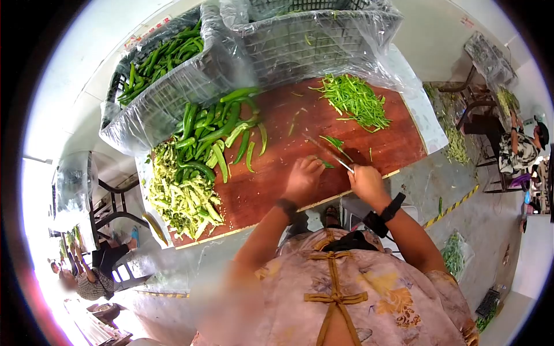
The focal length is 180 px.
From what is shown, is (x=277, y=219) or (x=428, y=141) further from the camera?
(x=428, y=141)

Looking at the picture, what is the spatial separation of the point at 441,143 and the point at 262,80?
71.0 centimetres

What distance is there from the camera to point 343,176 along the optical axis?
0.52 metres

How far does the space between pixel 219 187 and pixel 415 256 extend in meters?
0.54

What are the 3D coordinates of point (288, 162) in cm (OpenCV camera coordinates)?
(-1.3, -6.2, 52.4)

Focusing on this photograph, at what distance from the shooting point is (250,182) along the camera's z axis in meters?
0.52

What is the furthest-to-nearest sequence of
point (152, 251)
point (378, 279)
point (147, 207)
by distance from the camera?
point (152, 251) → point (147, 207) → point (378, 279)

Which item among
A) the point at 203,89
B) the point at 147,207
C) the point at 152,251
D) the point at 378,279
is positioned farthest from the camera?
the point at 152,251

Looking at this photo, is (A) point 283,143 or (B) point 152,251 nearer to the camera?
(A) point 283,143

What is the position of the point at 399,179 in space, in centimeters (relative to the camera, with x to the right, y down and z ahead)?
(83.3, -2.8, 120.4)

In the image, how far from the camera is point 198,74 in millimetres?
322

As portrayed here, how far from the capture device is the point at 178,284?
1.13 m

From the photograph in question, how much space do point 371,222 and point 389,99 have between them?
1.530ft

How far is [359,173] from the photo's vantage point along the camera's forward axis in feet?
1.29

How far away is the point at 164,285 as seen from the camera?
1102mm

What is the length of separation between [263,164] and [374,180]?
312 millimetres

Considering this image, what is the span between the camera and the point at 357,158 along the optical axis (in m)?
0.51

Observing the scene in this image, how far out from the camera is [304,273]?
243 mm

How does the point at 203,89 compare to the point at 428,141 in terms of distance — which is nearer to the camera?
the point at 203,89

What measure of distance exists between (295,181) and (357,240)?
21.4 centimetres

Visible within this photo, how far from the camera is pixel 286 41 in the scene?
1.139 ft

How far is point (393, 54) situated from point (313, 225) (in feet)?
3.71

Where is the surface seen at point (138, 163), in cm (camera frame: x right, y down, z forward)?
(-64.0, -8.0, 52.1)
